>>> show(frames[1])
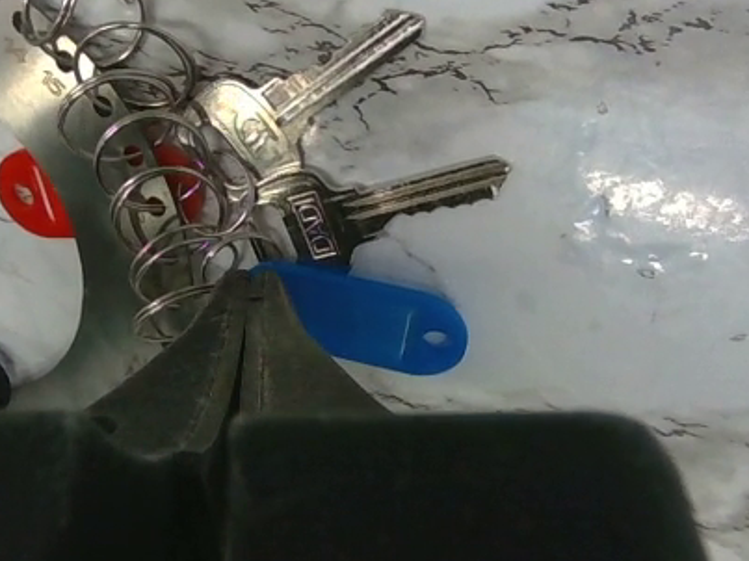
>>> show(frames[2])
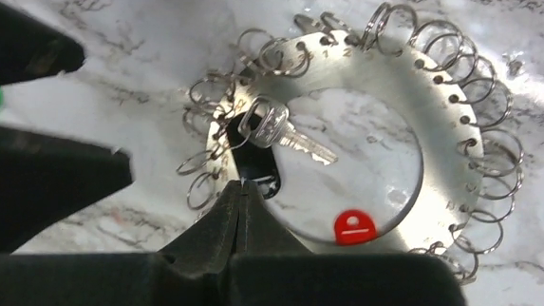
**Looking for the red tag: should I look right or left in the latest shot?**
Right.

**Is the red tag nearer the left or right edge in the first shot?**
Left.

